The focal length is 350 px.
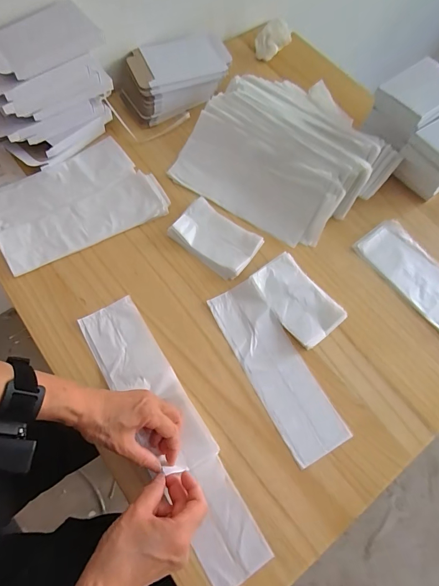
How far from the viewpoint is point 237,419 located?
446 millimetres

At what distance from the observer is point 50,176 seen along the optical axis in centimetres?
55.5

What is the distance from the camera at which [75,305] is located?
0.480m

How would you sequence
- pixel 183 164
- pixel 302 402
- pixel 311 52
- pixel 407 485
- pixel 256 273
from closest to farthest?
pixel 302 402 < pixel 256 273 < pixel 183 164 < pixel 311 52 < pixel 407 485

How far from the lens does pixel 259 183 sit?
0.570 metres

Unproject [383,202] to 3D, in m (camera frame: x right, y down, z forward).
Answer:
(0.269, -0.151, 0.609)

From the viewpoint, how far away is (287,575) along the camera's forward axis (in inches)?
15.20

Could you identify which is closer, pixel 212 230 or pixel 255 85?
pixel 212 230

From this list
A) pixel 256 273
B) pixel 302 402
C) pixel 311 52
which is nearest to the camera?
pixel 302 402

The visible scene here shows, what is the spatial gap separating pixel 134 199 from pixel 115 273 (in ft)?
0.420

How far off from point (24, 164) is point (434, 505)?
113.1 centimetres

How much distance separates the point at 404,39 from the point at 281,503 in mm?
1428

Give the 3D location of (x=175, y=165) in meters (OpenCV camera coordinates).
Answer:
(-0.076, -0.214, 0.585)

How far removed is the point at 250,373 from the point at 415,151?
42.9 centimetres

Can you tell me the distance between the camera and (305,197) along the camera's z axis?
55.2 centimetres

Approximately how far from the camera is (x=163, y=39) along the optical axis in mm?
596

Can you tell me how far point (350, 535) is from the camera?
0.822 meters

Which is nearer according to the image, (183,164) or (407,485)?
(183,164)

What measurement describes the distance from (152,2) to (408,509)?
1.126m

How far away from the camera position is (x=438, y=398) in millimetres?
493

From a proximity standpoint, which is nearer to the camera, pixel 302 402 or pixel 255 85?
pixel 302 402

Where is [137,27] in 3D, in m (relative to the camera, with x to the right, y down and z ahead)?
(-0.132, -0.424, 0.552)

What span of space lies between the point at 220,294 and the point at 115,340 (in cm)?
16.2
